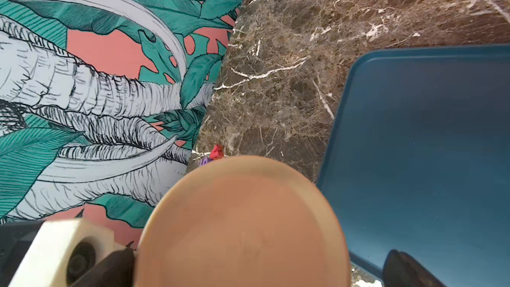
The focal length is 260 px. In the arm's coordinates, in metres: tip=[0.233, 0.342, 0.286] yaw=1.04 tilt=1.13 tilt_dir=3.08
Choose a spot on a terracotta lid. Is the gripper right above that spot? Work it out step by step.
Terracotta lid: at (243, 266)
Spot straight below the gripper: (260, 260)
Offset right in the image ~ -0.004 m
Offset up in the image ~ -0.003 m
Image right, in the arm's axes = (cos(yaw), sin(yaw)) = (cos(1.04), sin(1.04)) = (0.506, 0.862)
Image up, in the arm's axes = (-sin(yaw), cos(yaw)) = (-0.862, 0.506)
Move = offset right * image right + offset up * image up = -0.004 * (0.506, 0.862) + (-0.003) * (-0.862, 0.506) = (0.001, -0.005) m
Target = tip + move = (0.233, 0.342) + (0.001, -0.005) = (0.234, 0.337) m
Distance to move = sqrt(0.001**2 + (-0.005)**2) = 0.005 m
Lined up (within 0.02 m)? 0.005 < 0.02, so yes
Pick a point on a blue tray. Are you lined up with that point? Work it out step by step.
Blue tray: at (474, 171)
Spot straight below the gripper: (260, 260)
Offset right in the image ~ 0.056 m
Offset up in the image ~ 0.077 m
Image right, in the arm's axes = (cos(yaw), sin(yaw)) = (cos(1.04), sin(1.04)) = (0.506, 0.862)
Image up, in the arm's axes = (-sin(yaw), cos(yaw)) = (-0.862, 0.506)
Move = offset right * image right + offset up * image up = 0.056 * (0.506, 0.862) + 0.077 * (-0.862, 0.506) = (-0.038, 0.087) m
Target = tip + move = (0.233, 0.342) + (-0.038, 0.087) = (0.195, 0.429) m
Distance to move = sqrt((-0.038)**2 + 0.087**2) = 0.095 m
Lined up (within 0.02 m)? 0.095 >= 0.02, so no
